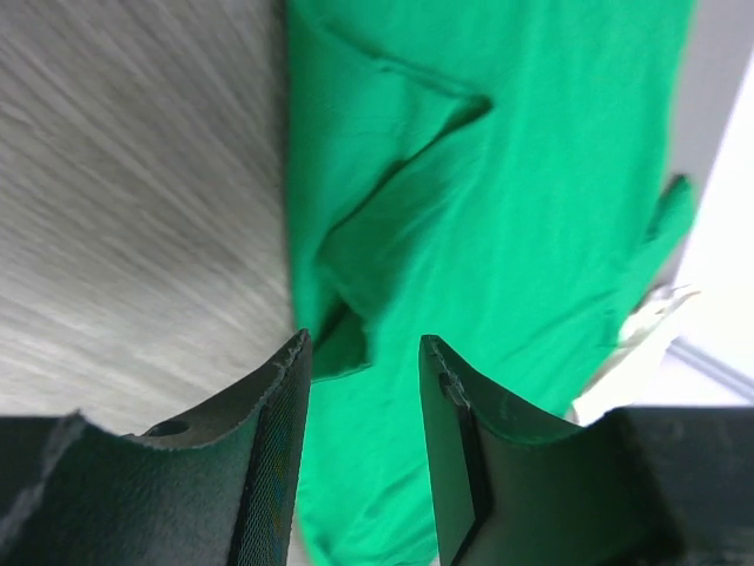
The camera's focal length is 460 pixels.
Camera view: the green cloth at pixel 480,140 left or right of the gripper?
Right

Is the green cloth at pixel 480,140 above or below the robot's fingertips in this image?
Above

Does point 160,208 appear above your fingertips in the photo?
Yes

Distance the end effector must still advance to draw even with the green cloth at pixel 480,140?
81 mm

